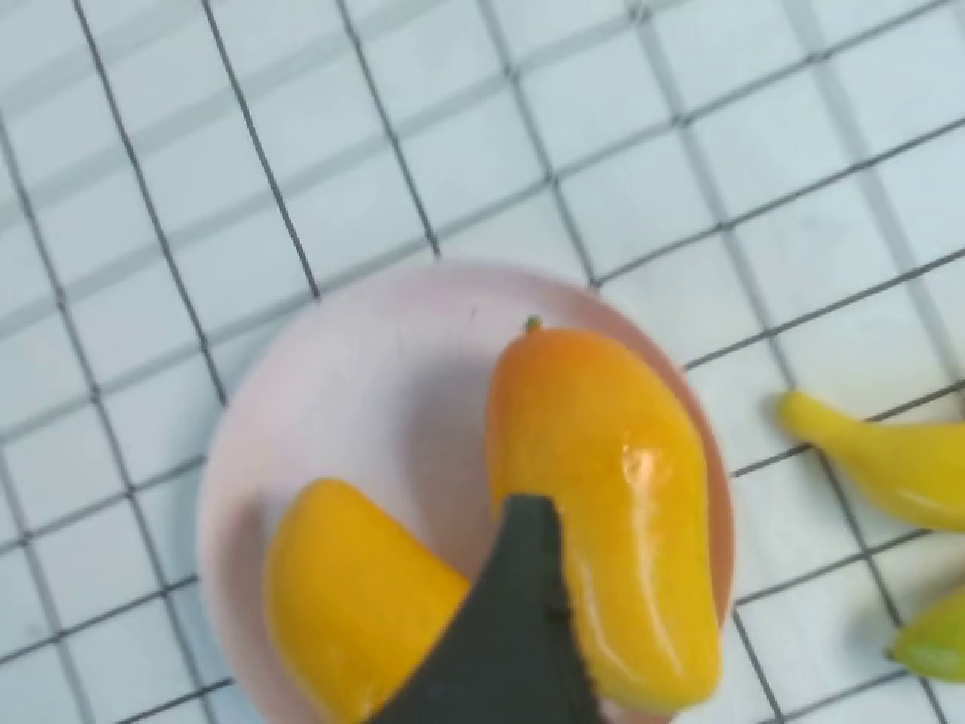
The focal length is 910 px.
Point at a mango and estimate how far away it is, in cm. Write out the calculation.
Location: (359, 602)
Edge pixels: (286, 668), (402, 527)
Size in the image = √((402 - 286)² + (668 - 527)²) = 183 px
Physical size ≈ 5.7 cm
Distance = focal length · physical size / size in the image = 910 · 5.7 / 183 = 28.3 cm
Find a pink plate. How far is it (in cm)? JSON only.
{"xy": [367, 395], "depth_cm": 33.2}
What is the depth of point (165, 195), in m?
0.354
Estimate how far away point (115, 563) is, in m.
0.353
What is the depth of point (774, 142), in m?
0.306
